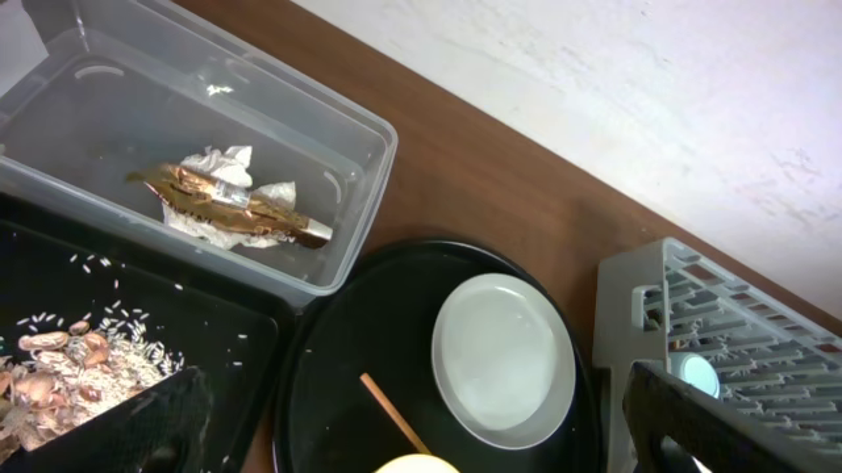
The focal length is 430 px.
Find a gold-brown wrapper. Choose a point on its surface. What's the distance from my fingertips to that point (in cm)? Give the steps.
Where the fingertips would meet: pixel (418, 388), depth ≈ 9.5 cm
Gold-brown wrapper: pixel (200, 196), depth ≈ 36.4 cm
Forward = object depth - fingertip depth = 36.4 - 9.5 = 26.9 cm
Right of the fingertips ≈ -18.9 cm
Down from the fingertips ≈ -6.9 cm
Total distance = √(forward² + right² + down²) = √(26.9² + (-18.9)² + (-6.9)²) = 33.6 cm
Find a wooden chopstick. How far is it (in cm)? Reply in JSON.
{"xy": [370, 382], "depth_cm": 41.9}
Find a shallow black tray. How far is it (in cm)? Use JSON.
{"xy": [363, 334], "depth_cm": 43.6}
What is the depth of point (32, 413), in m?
0.296
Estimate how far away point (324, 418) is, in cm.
39.2
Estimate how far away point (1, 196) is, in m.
0.338
